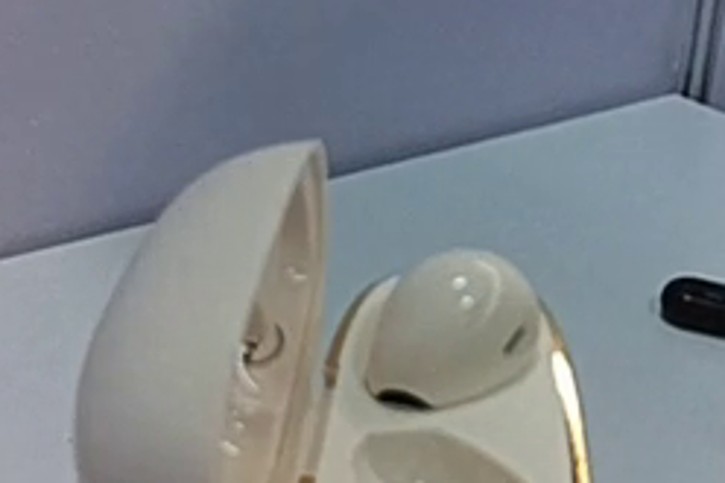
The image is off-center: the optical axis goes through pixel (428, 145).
**Report x, y, z in metres for the earbud, relative to the camera, with axes x right, y forward, z up.**
(0.003, 0.086, -0.015)

